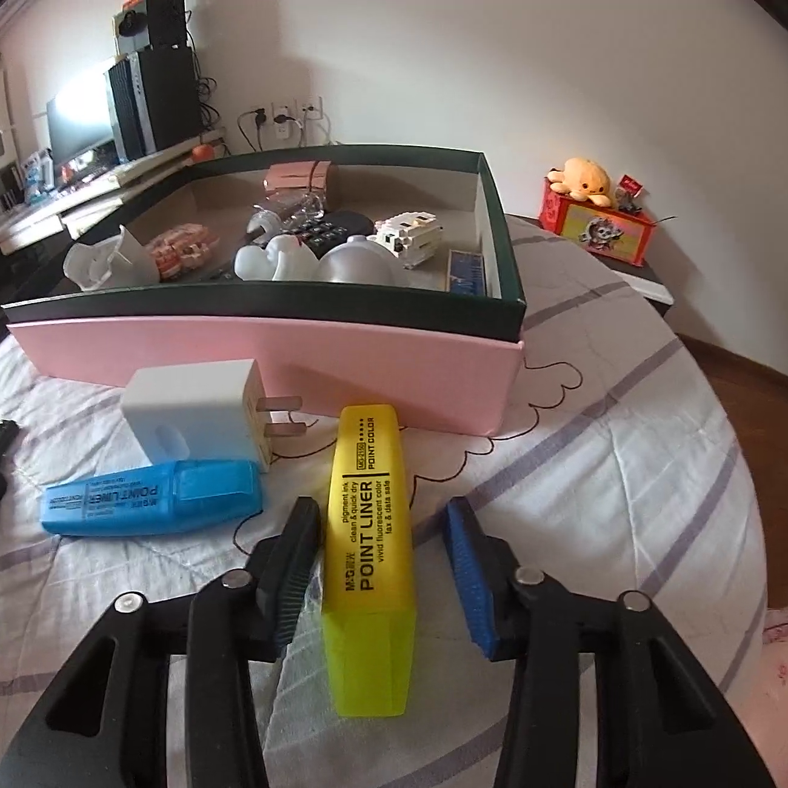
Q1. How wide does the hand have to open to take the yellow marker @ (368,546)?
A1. About 2.3cm across.

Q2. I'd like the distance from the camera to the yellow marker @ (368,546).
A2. I'd estimate 9.6cm.

